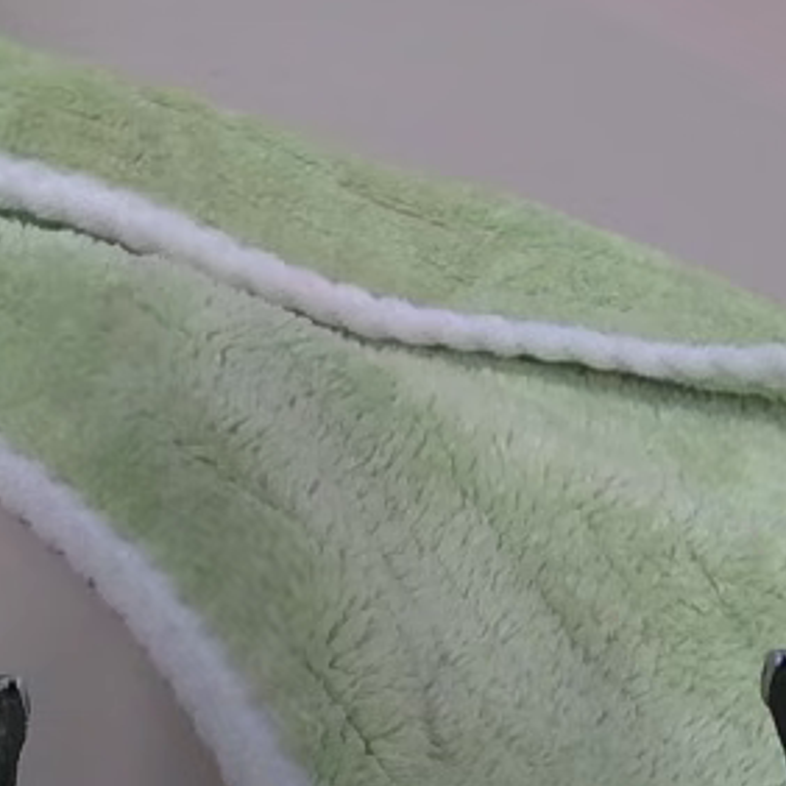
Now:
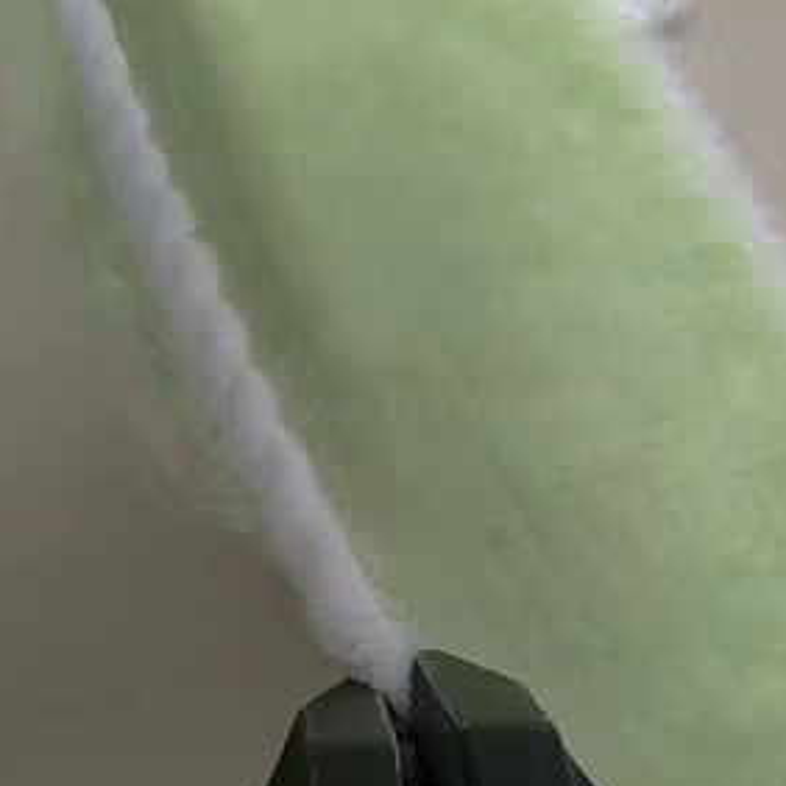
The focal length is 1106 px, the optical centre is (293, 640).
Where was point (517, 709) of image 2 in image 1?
on the gripper
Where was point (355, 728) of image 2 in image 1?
on the gripper
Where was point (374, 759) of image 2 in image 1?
on the gripper
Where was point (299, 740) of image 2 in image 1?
on the gripper
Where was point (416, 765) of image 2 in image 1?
on the gripper
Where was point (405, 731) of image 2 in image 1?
on the gripper
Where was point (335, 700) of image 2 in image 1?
on the gripper
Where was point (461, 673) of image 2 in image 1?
on the gripper
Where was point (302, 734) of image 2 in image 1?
on the gripper
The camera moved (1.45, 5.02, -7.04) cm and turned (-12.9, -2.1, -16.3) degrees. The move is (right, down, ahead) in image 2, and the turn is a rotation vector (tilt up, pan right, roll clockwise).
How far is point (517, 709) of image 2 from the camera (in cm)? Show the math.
Same point in image 1: it moves with the camera, so can't triangulate
Estimated depth ≈ 7.9 cm
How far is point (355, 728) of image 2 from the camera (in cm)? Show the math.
Same point in image 1: it moves with the camera, so can't triangulate
Estimated depth ≈ 7.9 cm
